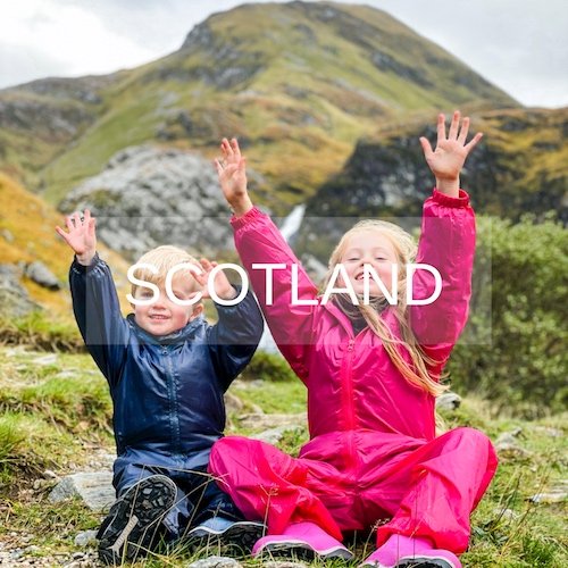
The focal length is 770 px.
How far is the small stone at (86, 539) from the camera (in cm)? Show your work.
Opposite edges: (74, 538), (95, 538)
True size ≈ 11.6 cm
Size in the image = 95 - 74 = 21 px
Distance = focal length * true size / size in the image = 770 * 11.6 / 21 = 425.3 cm
